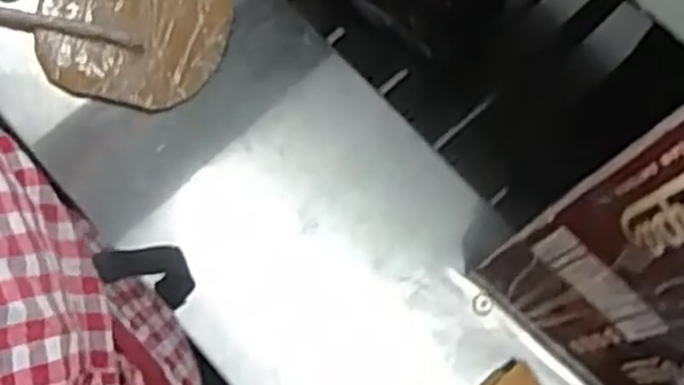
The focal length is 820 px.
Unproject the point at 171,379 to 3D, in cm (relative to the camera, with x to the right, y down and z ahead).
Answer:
(-10.4, 11.3, 49.4)

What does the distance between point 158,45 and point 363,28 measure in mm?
176

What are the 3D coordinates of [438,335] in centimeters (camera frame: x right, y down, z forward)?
(6.9, 10.6, 64.8)

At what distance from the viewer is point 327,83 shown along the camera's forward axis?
67.3 centimetres

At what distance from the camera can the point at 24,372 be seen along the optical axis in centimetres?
28.6

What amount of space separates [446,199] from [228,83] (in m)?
0.196

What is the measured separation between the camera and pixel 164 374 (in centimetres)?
49.2

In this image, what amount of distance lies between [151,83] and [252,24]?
10.0cm

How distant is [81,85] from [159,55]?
68 mm

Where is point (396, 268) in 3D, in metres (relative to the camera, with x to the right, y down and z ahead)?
(0.039, 0.057, 0.648)

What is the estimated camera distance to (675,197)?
0.445m

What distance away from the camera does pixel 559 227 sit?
531 mm

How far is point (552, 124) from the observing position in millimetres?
812

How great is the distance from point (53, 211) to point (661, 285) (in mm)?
335

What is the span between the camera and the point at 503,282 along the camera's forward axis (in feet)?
2.048

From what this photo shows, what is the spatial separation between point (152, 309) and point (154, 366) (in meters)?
0.059

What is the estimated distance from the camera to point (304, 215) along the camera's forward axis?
0.649m

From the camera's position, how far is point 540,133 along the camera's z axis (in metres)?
0.822
